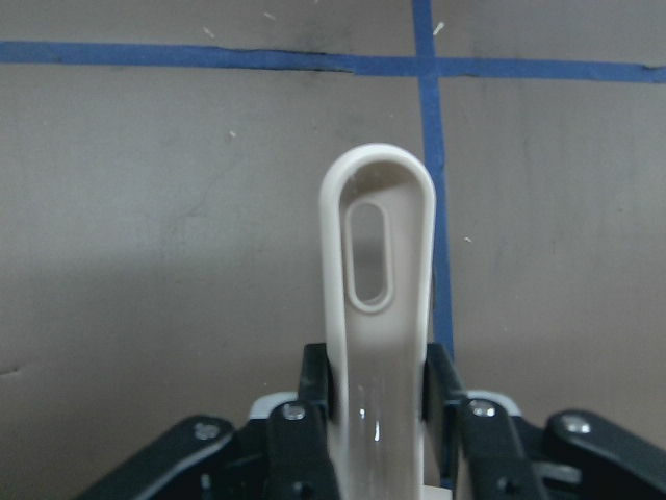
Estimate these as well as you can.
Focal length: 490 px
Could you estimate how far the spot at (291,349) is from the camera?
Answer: 22.3 centimetres.
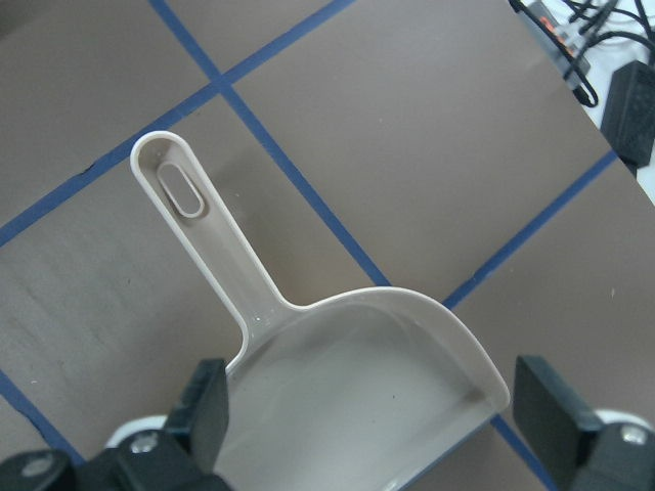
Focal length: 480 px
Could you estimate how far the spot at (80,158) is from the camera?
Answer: 32.6 centimetres.
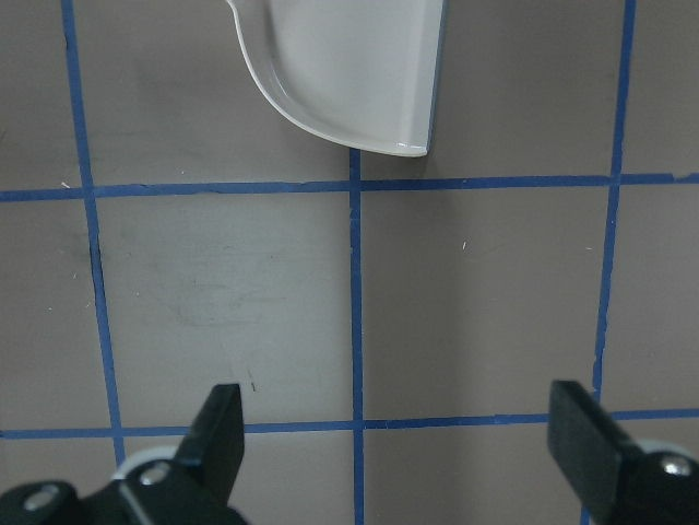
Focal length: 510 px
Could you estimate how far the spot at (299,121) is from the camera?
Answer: 43.1 centimetres.
